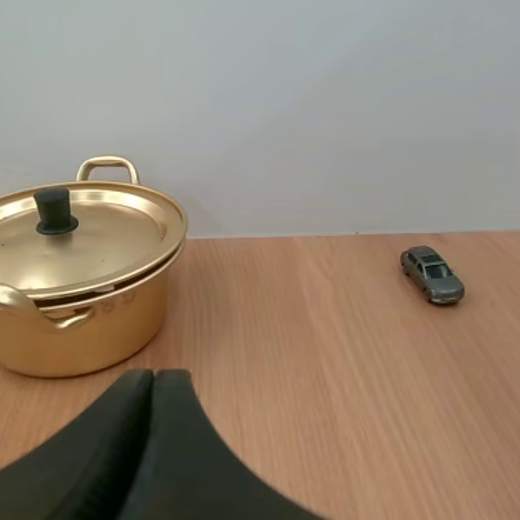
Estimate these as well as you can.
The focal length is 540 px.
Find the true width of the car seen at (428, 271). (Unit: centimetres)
2.9 cm
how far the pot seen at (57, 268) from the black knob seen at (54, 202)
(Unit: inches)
2.0 in
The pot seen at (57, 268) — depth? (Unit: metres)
0.315 m
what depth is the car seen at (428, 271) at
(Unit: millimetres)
409 mm
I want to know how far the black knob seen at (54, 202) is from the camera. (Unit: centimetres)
34.3 cm
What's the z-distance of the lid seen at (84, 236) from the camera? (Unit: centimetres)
34.8 cm
